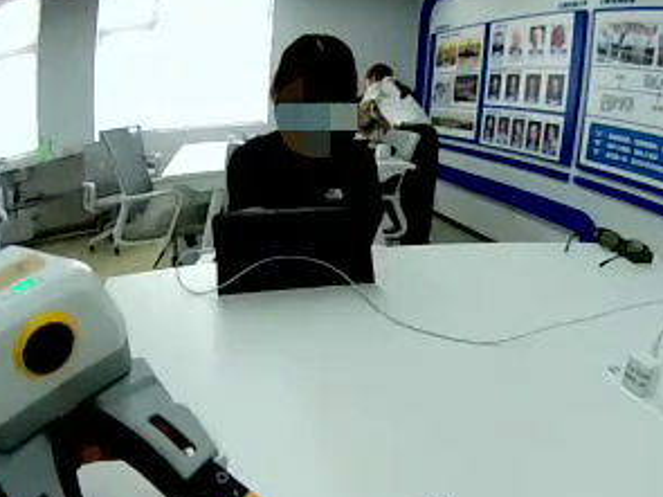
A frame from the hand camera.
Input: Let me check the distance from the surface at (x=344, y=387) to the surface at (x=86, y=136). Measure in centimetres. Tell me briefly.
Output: Close to 457 cm.
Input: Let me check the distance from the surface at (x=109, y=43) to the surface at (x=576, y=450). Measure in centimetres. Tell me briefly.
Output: Close to 484 cm.
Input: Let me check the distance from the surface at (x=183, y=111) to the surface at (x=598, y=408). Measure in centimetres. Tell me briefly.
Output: Close to 452 cm.
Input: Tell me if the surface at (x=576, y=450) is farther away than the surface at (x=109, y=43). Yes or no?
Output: no
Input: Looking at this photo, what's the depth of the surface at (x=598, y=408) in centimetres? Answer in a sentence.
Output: It's roughly 38 cm from the lens.
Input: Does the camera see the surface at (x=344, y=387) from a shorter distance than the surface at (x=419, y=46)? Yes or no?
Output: yes
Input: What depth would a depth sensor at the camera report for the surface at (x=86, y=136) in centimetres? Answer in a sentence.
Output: The camera is 409 cm from the surface at (x=86, y=136).
